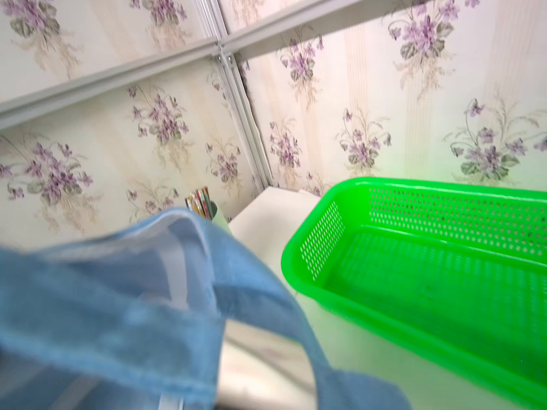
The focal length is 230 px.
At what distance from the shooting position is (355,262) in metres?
0.428

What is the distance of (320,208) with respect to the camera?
1.402 feet

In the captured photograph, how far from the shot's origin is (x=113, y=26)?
17.04 inches

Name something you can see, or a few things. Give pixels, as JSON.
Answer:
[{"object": "cloth", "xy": [81, 302]}]

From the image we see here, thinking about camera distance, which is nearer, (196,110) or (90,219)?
(90,219)

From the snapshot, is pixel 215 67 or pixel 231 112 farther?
pixel 231 112

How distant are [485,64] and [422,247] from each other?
27.1 centimetres

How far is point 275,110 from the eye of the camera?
2.046 ft

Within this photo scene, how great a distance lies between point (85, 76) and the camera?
39.2 centimetres

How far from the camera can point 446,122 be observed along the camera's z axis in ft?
1.286

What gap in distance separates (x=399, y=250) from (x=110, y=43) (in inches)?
25.49

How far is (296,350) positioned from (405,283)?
372mm

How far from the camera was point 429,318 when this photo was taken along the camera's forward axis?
0.322 m

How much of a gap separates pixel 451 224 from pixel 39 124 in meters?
0.712

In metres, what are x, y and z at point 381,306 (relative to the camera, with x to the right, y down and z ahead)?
(0.163, 0.143, 0.354)

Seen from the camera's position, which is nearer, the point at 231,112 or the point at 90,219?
the point at 90,219

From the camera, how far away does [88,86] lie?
39.9 centimetres

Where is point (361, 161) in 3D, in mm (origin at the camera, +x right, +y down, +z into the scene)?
(202, -93, 532)
